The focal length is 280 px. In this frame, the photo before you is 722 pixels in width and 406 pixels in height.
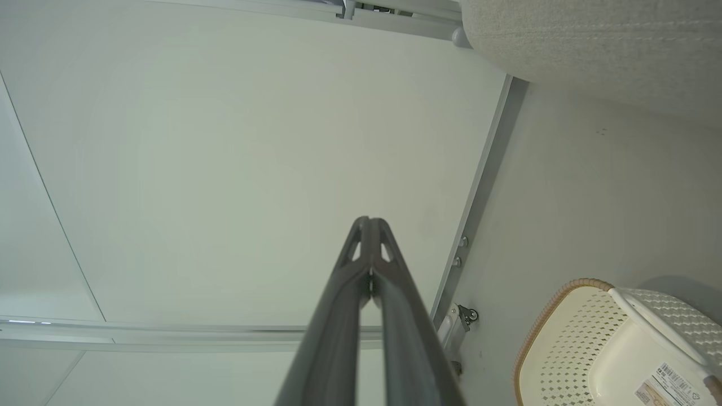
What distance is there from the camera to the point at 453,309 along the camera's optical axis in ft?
2.89

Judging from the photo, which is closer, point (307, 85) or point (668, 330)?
point (668, 330)

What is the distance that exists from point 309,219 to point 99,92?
1.875ft

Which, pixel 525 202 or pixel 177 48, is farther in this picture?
pixel 525 202

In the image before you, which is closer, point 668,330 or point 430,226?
point 668,330

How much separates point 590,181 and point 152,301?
126.0cm

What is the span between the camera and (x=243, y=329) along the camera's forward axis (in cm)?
88.2

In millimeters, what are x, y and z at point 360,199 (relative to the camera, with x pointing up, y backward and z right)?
(4, -777, -4)

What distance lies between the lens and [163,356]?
32.92 inches

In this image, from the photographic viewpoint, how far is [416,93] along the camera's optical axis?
641mm

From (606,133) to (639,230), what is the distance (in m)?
0.18

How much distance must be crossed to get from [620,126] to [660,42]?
401 millimetres

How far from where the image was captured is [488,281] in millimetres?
807

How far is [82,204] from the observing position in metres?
0.71

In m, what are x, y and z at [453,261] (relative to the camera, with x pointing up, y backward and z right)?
(-0.200, -0.910, 0.303)

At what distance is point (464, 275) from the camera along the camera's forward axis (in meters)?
0.95

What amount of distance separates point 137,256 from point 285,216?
1.554 ft

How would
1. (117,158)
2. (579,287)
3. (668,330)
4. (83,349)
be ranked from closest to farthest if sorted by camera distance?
(668,330) < (579,287) < (117,158) < (83,349)

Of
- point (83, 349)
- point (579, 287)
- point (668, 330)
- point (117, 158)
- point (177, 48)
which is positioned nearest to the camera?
point (668, 330)

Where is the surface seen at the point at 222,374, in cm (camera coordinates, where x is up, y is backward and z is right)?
(-55.0, -85.5, -44.2)

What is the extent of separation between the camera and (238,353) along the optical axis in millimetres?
857

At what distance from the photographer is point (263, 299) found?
3.014ft

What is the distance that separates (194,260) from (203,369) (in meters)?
0.35
